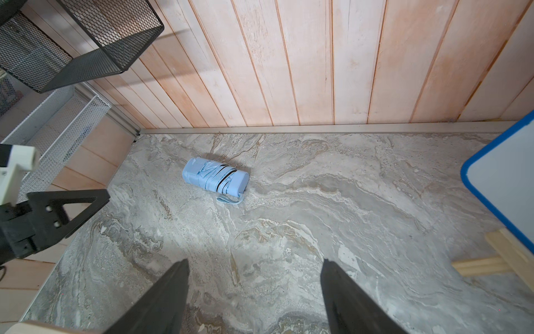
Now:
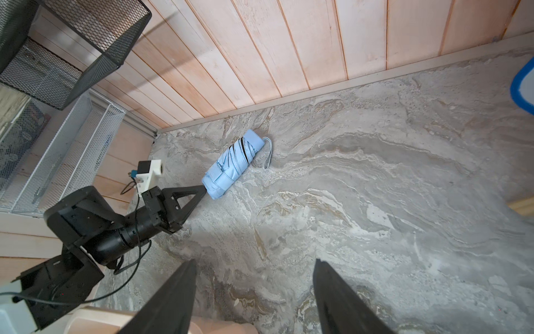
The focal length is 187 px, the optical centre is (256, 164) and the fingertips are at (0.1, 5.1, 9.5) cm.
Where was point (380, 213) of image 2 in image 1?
[349, 255]
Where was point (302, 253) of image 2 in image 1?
[275, 283]
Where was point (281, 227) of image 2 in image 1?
[258, 254]
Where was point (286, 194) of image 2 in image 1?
[266, 222]
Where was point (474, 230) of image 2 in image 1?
[424, 282]
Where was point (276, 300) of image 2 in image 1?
[243, 329]
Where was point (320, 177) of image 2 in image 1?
[300, 211]
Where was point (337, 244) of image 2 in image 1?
[309, 279]
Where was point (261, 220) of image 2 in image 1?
[238, 244]
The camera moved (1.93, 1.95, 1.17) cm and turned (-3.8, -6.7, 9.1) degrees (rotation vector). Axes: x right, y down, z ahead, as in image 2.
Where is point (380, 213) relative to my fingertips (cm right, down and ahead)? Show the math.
Match in image 1: (349, 255)
Lens distortion: small, but non-square pixels can throw off triangulation
Depth ≈ 25.7 cm
Right of the camera ≈ 17.1 cm
Down from the camera ≈ 6.3 cm
From the fingertips = (right, down, depth) − fingertips = (17.1, 6.3, 25.7) − (0.1, 5.1, 9.5) = (17.0, 1.2, 16.2) cm
Would the fingertips close on that exact spot? no
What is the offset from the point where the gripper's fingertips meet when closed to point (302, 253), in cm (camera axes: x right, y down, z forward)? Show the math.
Match in image 1: (275, 283)
Lens distortion: small, but non-square pixels can throw off triangulation
Depth ≈ 28.9 cm
Right of the camera ≈ 7.2 cm
Down from the camera ≈ 12.8 cm
From the fingertips = (right, down, depth) − fingertips = (7.2, 12.8, 28.9) − (0.1, 5.1, 9.5) = (7.1, 7.7, 19.4) cm
Would the fingertips close on that exact spot? no
